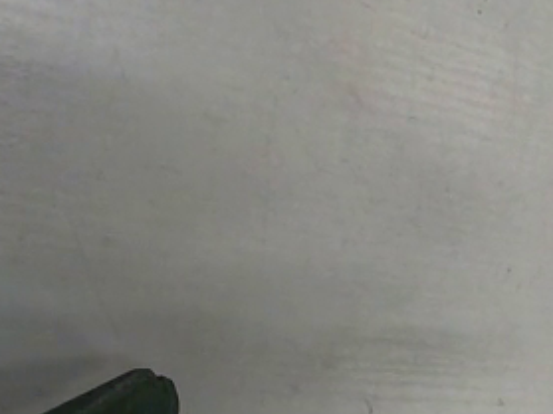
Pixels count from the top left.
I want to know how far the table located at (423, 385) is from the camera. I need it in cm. 19.9 cm
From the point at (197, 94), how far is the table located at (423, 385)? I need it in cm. 8.6 cm
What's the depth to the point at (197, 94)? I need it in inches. 6.5 in
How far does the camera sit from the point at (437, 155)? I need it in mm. 191 mm
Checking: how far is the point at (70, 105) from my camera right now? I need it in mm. 156 mm
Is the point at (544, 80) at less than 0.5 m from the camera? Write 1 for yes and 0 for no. 1
